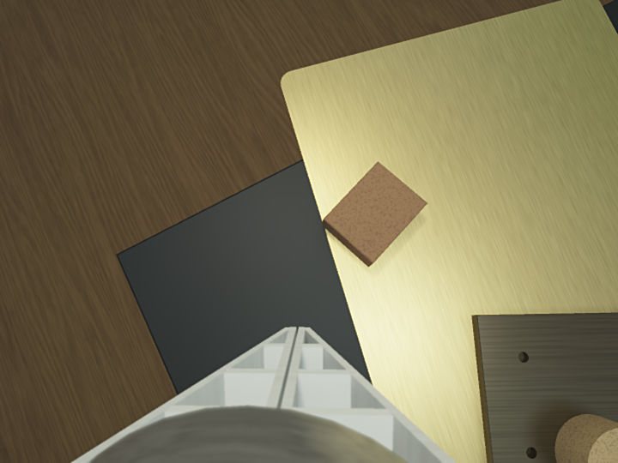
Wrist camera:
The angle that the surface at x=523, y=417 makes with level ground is 0°.
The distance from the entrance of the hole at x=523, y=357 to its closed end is 5 mm.
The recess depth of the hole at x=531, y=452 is 6 mm.
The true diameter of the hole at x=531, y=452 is 7 mm.
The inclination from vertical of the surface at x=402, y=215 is 90°.
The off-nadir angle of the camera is 12°.
